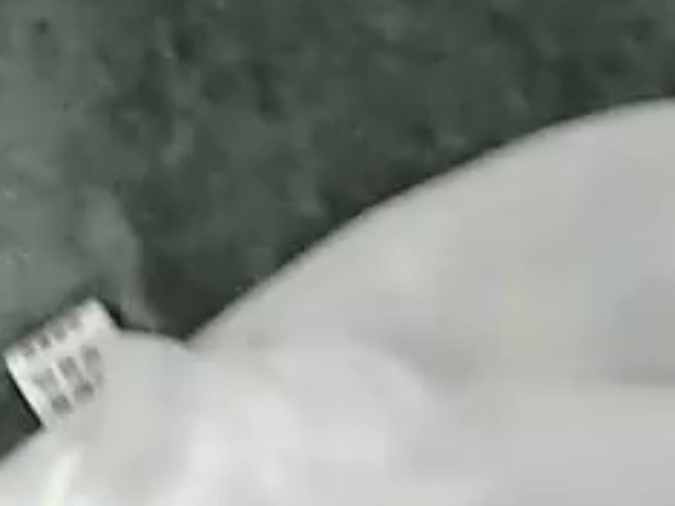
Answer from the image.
Would you say the small neck label is wider than 2.9 centimetres? nope
The white shirt — depth? Round it. Spell it out. sixteen centimetres
